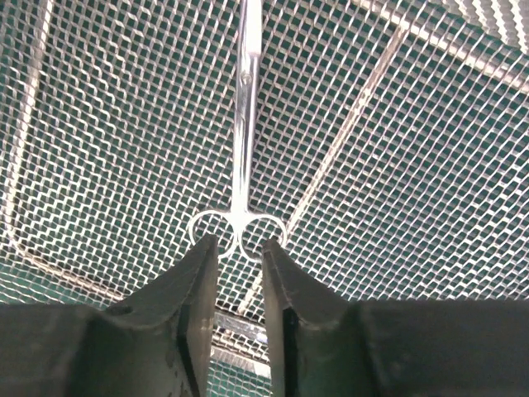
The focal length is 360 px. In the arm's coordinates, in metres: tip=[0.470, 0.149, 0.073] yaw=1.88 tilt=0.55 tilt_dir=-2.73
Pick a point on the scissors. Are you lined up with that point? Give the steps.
Scissors: pixel (240, 217)
Going straight down, the gripper lands at: (245, 205)
Gap right in the image: about -0.002 m
Gap up in the image: about -0.008 m
Image right, in the arm's axes = (cos(yaw), sin(yaw)) = (cos(1.88), sin(1.88)) = (-0.304, 0.953)
Image up, in the arm's axes = (-sin(yaw), cos(yaw)) = (-0.953, -0.304)
Move = gap right * image right + gap up * image up = -0.002 * (-0.304, 0.953) + (-0.008) * (-0.953, -0.304) = (0.008, 0.001) m
Goal = tip + move = (0.470, 0.149) + (0.008, 0.001) = (0.478, 0.150) m
Length of the move = sqrt(0.008^2 + 0.001^2) = 0.008 m
Lined up (within 0.02 m)? 0.008 < 0.02, so yes
